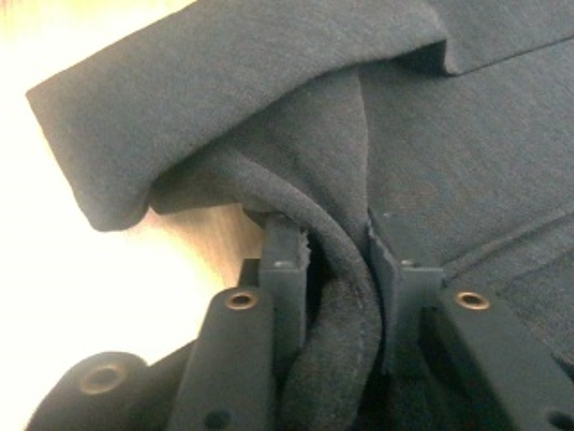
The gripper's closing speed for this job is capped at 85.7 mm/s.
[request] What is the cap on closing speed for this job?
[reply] The closing speed is capped at 85.7 mm/s.
[request] dist the spot at (124, 198) to the bright worktop located at (34, 295)?
[reply] About 0.051 meters.
[request] What's the depth to the spot at (409, 351)?
[reply] About 0.080 meters.
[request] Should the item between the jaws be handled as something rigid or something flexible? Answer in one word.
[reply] Flexible
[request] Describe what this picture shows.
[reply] A robot gripper's two dark jaws are on either side of a bunched fold of dark grey fabric lying on a pale wooden surface.
[request] The spot at (350, 345): more than 0.04 meters from the lens or not? Answer yes or no.
[reply] Yes.
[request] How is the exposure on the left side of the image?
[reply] Overexposed and washed out
[request] Estimate the camera's range to the bright worktop located at (34, 295).
[reply] About 0.114 meters.
